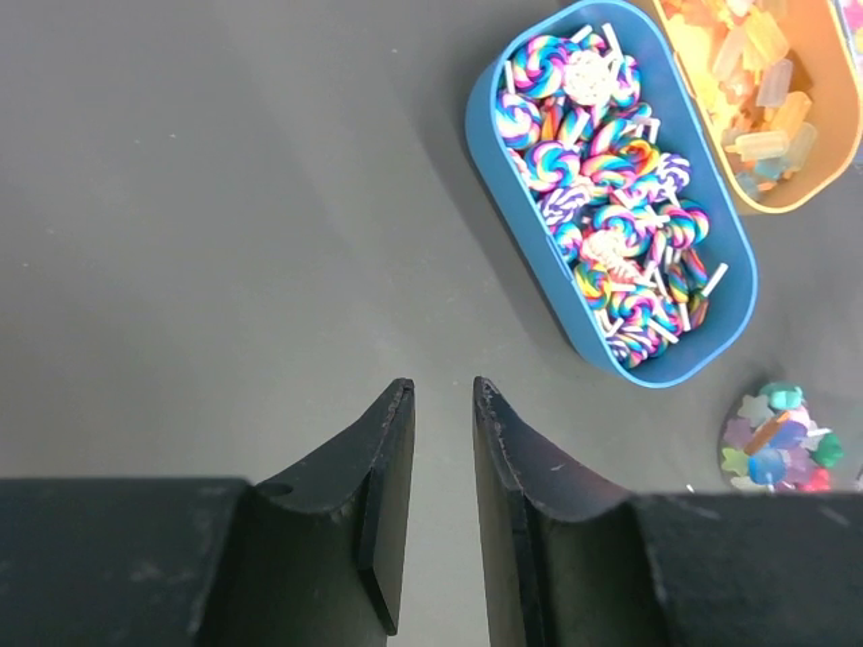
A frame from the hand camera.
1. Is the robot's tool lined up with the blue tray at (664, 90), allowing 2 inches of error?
no
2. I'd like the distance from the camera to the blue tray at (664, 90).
~10.4 inches
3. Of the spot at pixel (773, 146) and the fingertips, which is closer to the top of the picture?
the spot at pixel (773, 146)
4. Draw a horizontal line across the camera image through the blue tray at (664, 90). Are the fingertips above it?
no
